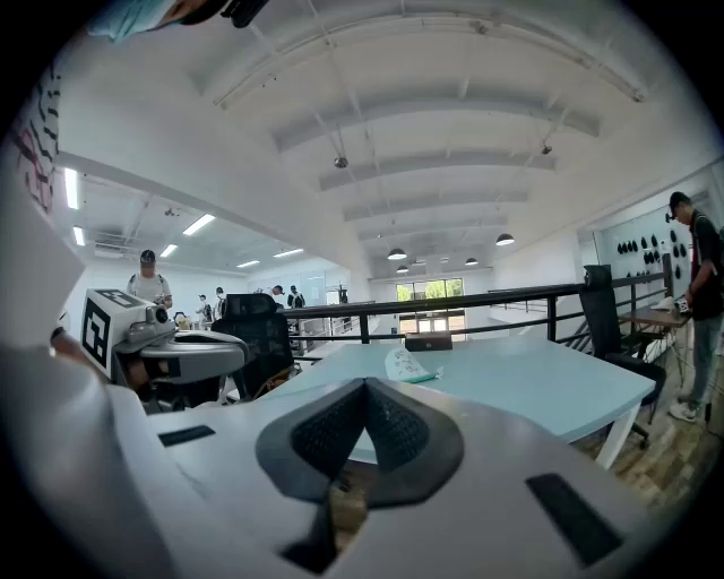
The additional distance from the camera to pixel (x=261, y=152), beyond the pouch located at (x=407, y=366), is 1.3 metres.
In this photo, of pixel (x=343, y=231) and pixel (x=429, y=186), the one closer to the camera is pixel (x=429, y=186).
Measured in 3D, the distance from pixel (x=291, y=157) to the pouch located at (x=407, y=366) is 3.6 metres.
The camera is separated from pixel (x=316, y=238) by 3.6 metres.
